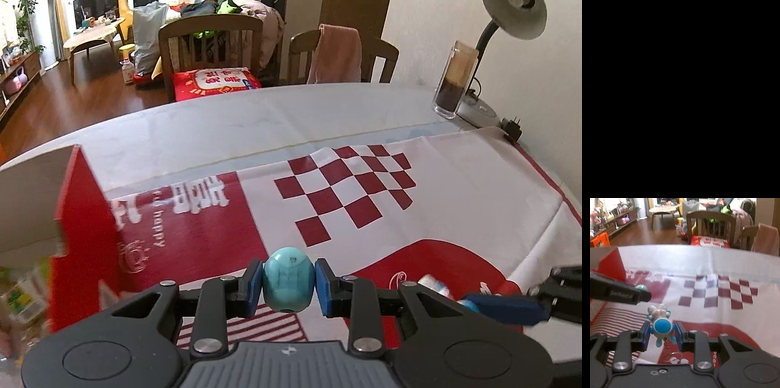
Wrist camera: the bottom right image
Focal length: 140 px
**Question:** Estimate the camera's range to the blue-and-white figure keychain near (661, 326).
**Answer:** Maybe 13.3 centimetres.

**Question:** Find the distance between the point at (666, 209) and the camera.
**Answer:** Maybe 293.2 centimetres.

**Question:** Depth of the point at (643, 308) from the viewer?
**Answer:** Maybe 32.4 centimetres.

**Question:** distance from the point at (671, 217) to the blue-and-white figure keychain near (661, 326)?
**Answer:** Roughly 443.6 centimetres in a straight line.

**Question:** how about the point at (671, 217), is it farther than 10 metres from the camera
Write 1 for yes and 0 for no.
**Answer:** 0

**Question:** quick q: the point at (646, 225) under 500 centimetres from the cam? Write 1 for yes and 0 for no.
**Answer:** 1

